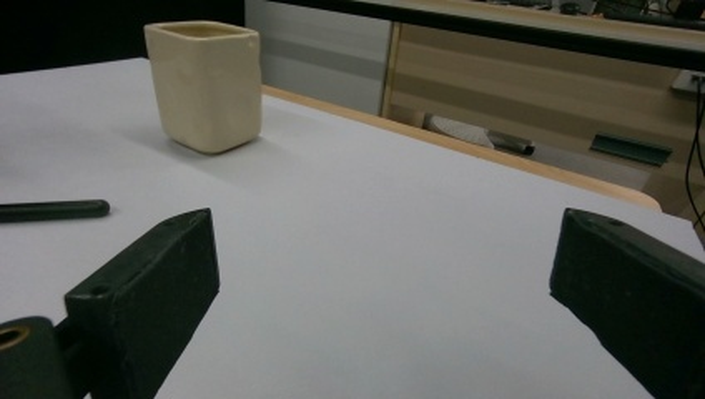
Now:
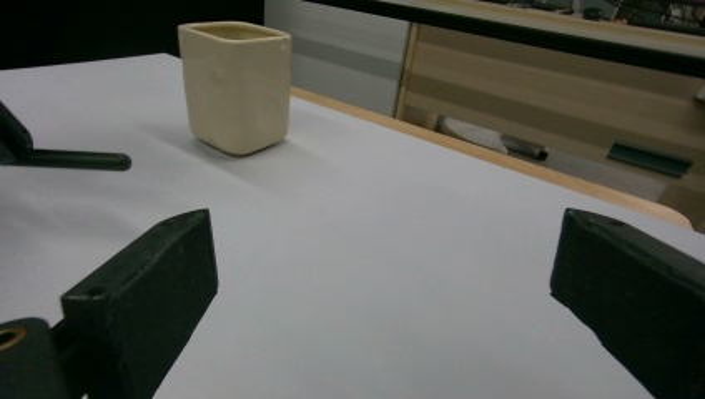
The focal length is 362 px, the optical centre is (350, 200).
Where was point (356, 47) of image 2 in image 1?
[340, 48]
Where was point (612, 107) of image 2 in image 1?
[593, 99]
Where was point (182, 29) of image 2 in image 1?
[148, 28]
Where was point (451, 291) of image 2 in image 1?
[418, 277]
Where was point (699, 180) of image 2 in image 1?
[678, 167]
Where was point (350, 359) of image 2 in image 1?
[313, 346]
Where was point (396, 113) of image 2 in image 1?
[382, 112]
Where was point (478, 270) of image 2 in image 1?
[446, 256]
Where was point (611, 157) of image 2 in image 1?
[594, 148]
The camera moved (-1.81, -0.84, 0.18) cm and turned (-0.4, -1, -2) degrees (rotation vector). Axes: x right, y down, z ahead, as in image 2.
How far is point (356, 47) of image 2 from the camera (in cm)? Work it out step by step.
Match in image 1: (340, 48)
Lens distortion: small
With the camera's turn undone = (340, 48) rotated by (0.4, 1, 2) degrees = (352, 45)
Parallax in x = 352 - 356 = -4 px, too small to triangulate
Depth by eye ≈ 154.5 cm
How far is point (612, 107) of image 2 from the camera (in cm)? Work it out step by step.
Match in image 1: (593, 99)
Lens distortion: small
With the camera's turn undone = (593, 99) rotated by (0.4, 1, 2) degrees = (606, 104)
Parallax in x = 606 - 612 = -6 px, too small to triangulate
Depth by eye ≈ 116.9 cm
